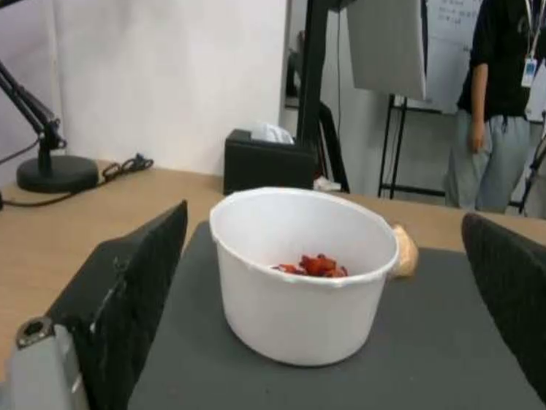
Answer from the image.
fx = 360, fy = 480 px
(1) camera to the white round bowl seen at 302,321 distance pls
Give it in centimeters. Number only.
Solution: 35.4
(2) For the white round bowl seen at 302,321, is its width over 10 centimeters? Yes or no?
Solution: yes
